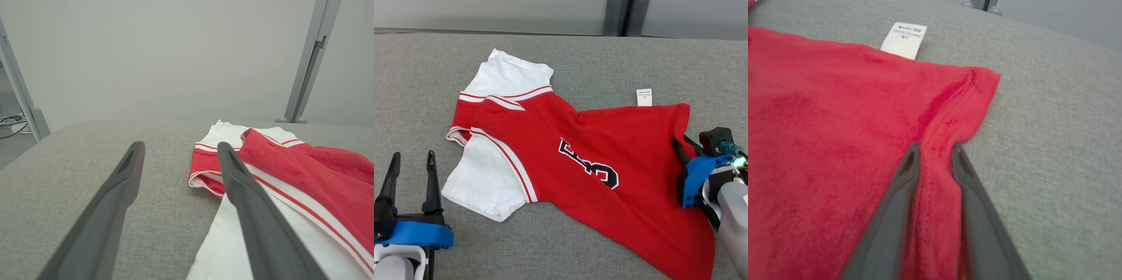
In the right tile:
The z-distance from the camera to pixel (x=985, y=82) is 4 in.
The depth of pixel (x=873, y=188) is 3 in.
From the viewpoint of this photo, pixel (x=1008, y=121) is 4 in away.
